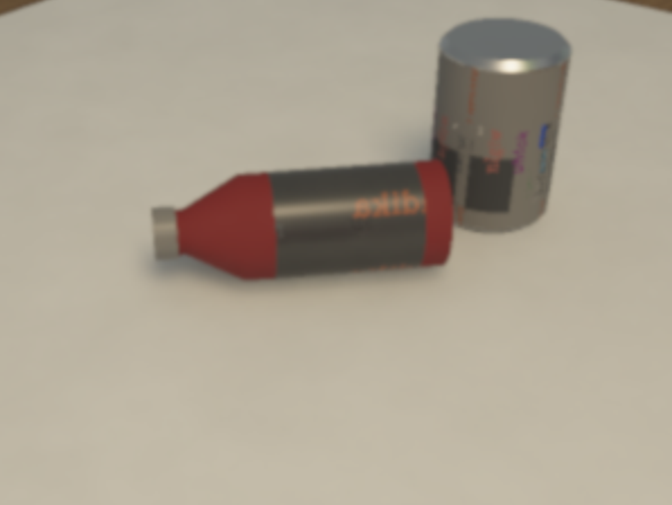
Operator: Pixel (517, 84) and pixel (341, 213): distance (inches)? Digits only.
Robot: 5
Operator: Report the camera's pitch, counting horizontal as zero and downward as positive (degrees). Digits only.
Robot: 33
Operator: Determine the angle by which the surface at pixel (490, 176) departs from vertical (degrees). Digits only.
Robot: 0
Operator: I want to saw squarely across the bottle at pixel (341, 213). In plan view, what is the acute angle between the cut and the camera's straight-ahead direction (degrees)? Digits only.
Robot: 10
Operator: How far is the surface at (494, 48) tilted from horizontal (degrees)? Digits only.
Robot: 1
